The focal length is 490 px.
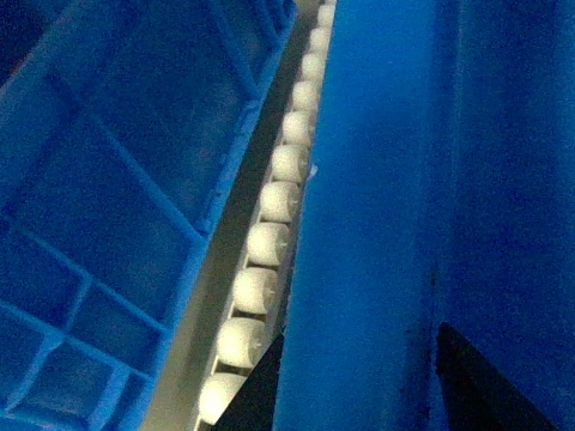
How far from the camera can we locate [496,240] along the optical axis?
212mm

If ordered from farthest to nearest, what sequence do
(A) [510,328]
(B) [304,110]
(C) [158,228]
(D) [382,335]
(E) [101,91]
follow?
(B) [304,110] → (C) [158,228] → (E) [101,91] → (A) [510,328] → (D) [382,335]

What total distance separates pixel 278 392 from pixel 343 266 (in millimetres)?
20

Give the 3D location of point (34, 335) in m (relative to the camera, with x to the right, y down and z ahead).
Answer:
(-0.108, 0.052, 0.215)

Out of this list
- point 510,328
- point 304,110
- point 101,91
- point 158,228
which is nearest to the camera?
point 510,328

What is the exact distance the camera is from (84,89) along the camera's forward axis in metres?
0.226

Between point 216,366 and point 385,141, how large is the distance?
0.814 ft

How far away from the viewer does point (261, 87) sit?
0.394 meters

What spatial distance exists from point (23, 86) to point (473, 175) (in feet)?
0.638

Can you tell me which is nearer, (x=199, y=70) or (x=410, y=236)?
(x=410, y=236)

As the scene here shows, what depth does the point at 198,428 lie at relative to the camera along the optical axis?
239 mm

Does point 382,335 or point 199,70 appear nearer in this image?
point 382,335

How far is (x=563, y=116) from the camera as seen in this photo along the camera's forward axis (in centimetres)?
22.8

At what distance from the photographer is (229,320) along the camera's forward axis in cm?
30.3

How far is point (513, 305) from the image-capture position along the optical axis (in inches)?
7.83

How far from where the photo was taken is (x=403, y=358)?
0.233 feet

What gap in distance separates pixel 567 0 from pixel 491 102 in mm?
83

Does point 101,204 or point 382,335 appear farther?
point 101,204

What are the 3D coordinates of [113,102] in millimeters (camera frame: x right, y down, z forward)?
(-84, -55, 245)

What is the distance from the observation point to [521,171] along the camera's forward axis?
8.67 inches

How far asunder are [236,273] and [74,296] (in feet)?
0.362

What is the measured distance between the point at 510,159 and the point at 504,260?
50 mm

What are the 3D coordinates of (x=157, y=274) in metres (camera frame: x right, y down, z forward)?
(-0.076, 0.035, 0.292)
